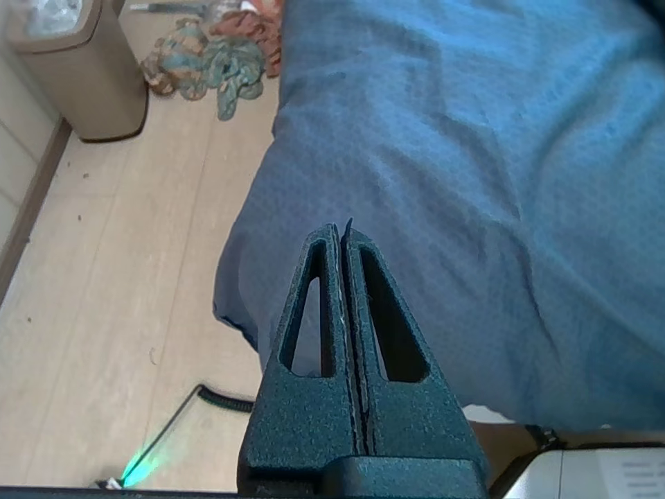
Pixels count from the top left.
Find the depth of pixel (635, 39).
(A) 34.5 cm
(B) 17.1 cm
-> (A)
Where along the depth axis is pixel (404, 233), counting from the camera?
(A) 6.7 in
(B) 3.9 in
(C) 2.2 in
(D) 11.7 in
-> (D)
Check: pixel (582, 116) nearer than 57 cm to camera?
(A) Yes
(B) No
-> (A)
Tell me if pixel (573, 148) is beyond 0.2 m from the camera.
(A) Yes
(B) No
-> (A)
